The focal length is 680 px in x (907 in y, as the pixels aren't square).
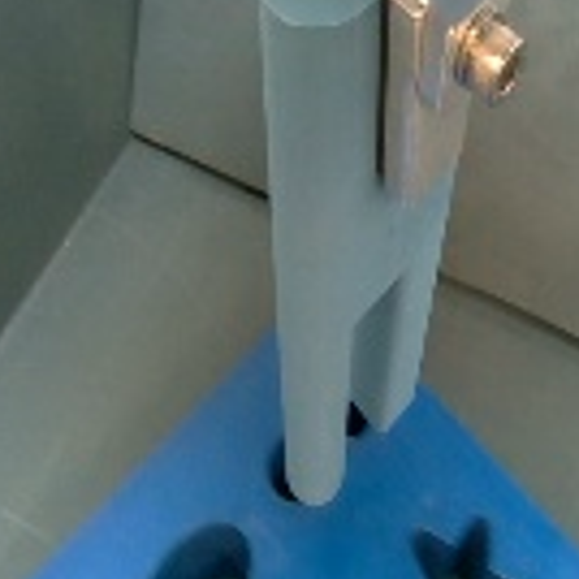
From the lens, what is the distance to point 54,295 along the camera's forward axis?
0.371 metres

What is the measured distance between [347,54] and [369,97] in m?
0.013

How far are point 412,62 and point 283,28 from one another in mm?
24

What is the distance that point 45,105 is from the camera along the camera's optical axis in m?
0.361

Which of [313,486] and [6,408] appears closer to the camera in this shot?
[313,486]

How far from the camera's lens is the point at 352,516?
0.263 meters

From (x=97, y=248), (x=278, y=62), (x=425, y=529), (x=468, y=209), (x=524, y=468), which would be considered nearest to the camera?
(x=278, y=62)

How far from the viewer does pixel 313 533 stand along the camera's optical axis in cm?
26.0

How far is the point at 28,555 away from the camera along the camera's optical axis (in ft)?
1.010

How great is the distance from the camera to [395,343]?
21.1cm

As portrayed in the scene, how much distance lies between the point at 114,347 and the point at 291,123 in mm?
247

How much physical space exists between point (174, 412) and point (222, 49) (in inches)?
6.33

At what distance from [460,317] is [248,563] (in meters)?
0.159

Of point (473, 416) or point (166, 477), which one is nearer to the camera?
point (166, 477)

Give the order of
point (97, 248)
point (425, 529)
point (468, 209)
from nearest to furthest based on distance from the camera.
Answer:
point (425, 529) → point (468, 209) → point (97, 248)

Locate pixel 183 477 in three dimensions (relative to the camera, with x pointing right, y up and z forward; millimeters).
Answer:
(-41, -55, 271)

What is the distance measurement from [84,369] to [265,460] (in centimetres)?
12.3

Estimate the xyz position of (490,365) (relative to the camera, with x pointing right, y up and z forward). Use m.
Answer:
(0.106, -0.030, 0.350)

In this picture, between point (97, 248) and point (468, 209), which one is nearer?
point (468, 209)

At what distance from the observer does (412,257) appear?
18.5 centimetres

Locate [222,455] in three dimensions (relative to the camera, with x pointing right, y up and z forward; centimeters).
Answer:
(-2.6, -5.0, 27.5)

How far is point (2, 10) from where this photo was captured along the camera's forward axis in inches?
12.93

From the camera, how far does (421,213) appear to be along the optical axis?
0.177m
